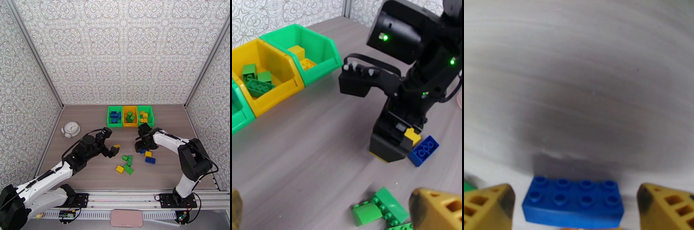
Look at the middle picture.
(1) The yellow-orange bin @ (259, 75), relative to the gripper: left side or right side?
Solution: left
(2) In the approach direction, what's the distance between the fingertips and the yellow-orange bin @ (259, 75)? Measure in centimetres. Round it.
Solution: 36 cm
